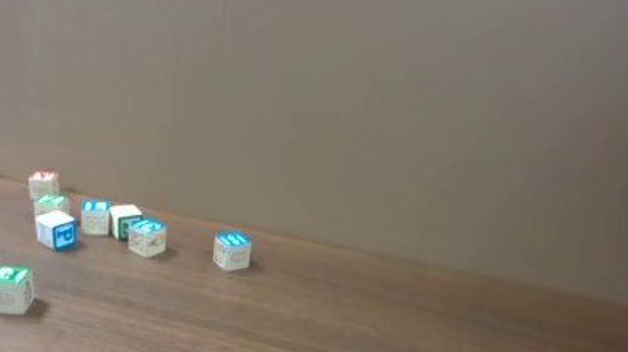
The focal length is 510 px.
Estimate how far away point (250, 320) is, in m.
0.466
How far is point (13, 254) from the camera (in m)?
0.530
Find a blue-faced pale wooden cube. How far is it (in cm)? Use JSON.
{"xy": [53, 225], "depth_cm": 53.9}
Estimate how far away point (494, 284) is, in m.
0.587
